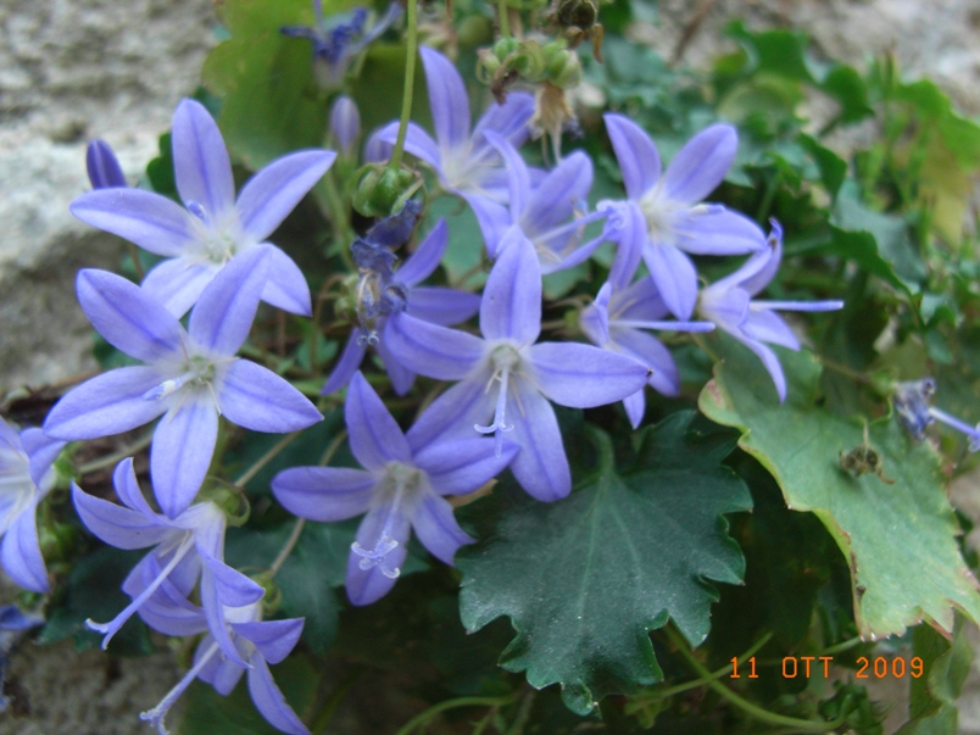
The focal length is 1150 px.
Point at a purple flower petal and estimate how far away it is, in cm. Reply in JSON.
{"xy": [138, 218], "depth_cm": 15.8}
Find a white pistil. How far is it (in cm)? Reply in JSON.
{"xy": [499, 411], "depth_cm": 15.1}
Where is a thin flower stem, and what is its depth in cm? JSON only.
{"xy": [115, 456], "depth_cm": 17.5}
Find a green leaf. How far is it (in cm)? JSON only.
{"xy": [607, 563], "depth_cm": 16.2}
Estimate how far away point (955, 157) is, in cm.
23.8
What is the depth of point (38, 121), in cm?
21.5
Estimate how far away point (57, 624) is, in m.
0.18
